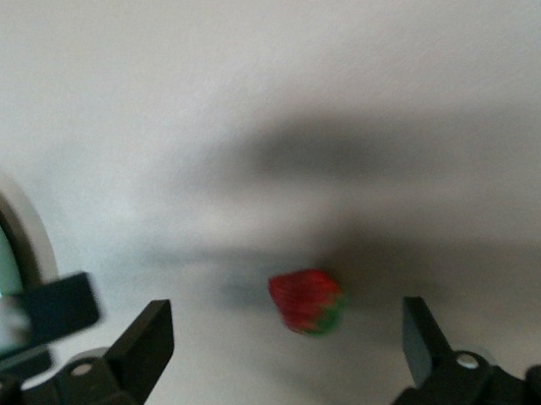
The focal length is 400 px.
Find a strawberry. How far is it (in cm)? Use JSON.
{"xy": [308, 300], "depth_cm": 19.8}
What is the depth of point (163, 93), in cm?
24.3
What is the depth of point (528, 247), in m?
0.157
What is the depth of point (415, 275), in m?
0.183
